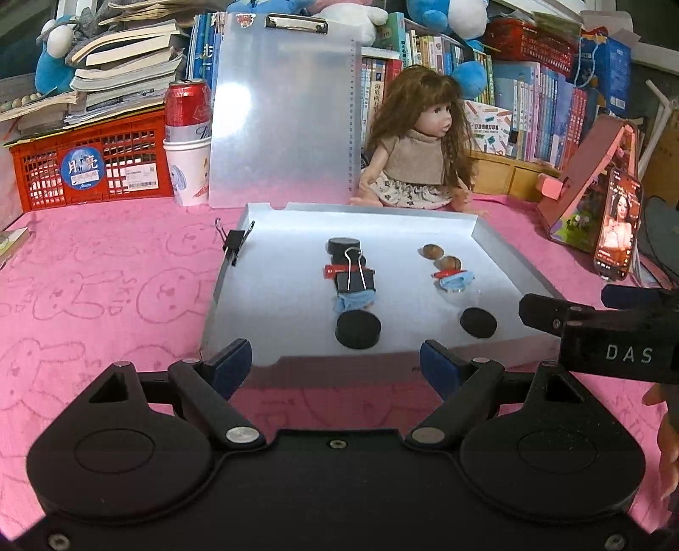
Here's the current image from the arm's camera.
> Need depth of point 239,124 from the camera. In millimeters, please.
It's 402 millimeters away.
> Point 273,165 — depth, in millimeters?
Estimated at 427 millimeters.
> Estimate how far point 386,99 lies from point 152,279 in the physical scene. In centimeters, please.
It's about 39 centimeters.
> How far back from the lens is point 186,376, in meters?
That's 0.08 meters.
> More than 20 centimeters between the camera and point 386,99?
yes
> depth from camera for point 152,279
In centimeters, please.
That's 27 centimeters.
